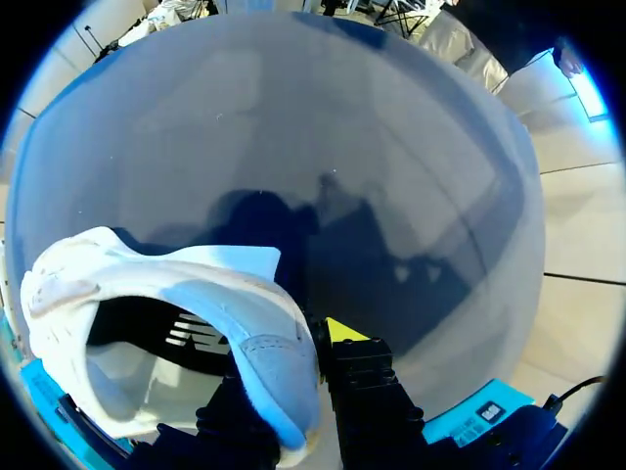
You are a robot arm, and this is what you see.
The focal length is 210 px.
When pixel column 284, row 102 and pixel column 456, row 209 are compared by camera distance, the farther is pixel column 456, row 209.
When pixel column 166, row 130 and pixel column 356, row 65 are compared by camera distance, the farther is pixel column 356, row 65.
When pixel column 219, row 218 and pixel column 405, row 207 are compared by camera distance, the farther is pixel column 405, row 207.
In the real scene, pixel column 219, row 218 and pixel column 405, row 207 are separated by 17 centimeters, point to point.
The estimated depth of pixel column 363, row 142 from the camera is 17 centimeters.
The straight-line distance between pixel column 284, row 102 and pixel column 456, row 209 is 22 centimeters.
